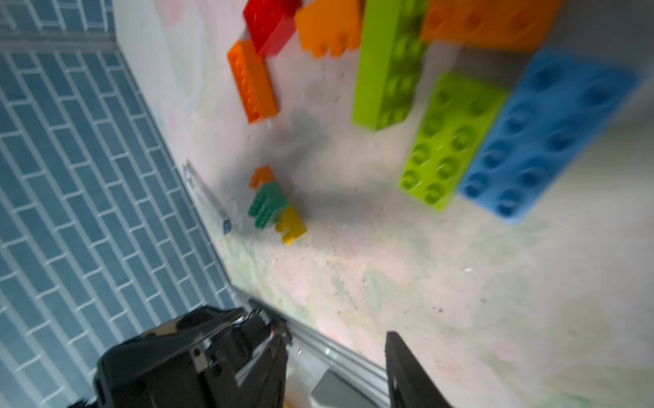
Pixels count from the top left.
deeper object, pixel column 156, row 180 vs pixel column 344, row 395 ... Pixel column 156, row 180.
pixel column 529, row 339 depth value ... 14.7 cm.
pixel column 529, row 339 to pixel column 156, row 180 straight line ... 85.9 cm.
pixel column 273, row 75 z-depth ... 23.9 cm.
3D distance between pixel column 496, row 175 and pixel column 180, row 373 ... 21.7 cm.
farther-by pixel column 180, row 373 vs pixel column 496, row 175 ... 4.2 cm.
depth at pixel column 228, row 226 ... 53.8 cm.
